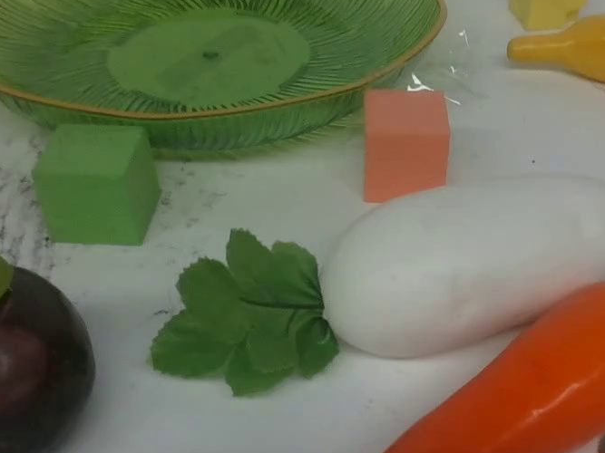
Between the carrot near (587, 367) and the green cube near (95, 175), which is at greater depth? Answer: green cube
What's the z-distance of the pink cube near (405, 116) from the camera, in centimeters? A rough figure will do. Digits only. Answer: 34
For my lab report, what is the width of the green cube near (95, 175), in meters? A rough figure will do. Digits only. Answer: 0.05
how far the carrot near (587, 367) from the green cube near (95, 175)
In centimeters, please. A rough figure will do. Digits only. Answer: 19
